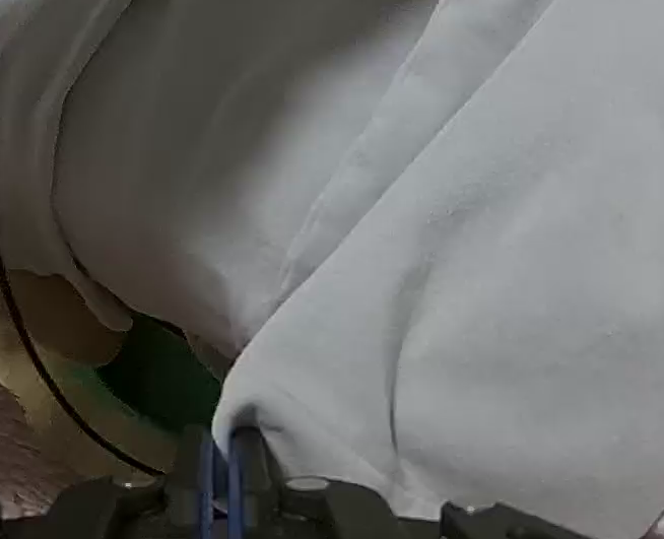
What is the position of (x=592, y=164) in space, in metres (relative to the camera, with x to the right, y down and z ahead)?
(0.068, -0.027, 0.188)

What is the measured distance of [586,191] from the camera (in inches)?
7.36

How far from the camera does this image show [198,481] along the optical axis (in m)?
0.109

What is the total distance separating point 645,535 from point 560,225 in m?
0.081

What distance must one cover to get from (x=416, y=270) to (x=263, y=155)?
0.062 metres

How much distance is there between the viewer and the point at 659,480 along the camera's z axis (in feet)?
0.550

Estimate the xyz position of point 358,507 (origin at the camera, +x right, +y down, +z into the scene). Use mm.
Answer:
(4, 31, 96)

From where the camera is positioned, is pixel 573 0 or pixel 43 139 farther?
pixel 43 139

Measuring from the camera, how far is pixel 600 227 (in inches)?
7.19

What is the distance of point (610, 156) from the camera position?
187mm

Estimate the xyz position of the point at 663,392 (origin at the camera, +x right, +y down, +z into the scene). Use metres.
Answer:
(0.080, 0.029, 0.168)

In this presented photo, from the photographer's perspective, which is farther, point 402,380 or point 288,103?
point 288,103

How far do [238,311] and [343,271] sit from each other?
4.3cm

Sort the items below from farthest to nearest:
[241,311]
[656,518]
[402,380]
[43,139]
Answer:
[43,139] → [241,311] → [402,380] → [656,518]

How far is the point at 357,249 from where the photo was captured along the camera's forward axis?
0.202 m

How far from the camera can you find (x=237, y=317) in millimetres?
229

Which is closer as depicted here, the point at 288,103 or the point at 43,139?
the point at 288,103

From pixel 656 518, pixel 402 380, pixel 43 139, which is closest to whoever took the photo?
pixel 656 518

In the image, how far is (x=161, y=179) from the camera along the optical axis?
24.6 cm

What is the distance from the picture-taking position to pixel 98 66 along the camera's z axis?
26.4cm

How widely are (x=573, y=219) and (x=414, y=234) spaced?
0.042m

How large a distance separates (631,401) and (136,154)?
0.175m

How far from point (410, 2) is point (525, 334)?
10.8cm
